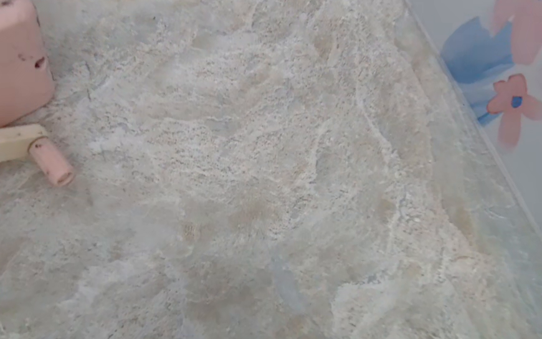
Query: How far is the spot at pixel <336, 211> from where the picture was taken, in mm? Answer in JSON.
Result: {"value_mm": 236}
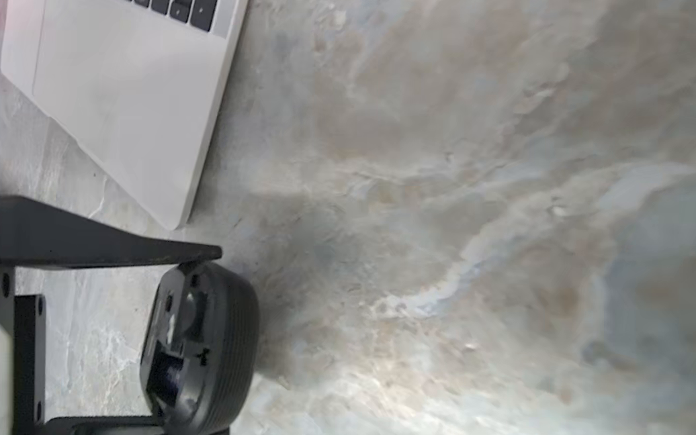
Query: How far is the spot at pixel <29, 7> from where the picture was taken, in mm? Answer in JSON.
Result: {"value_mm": 326}
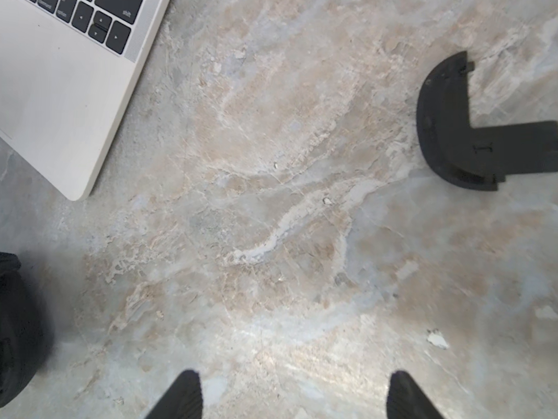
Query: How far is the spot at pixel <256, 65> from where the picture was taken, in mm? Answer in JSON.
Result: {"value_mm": 195}
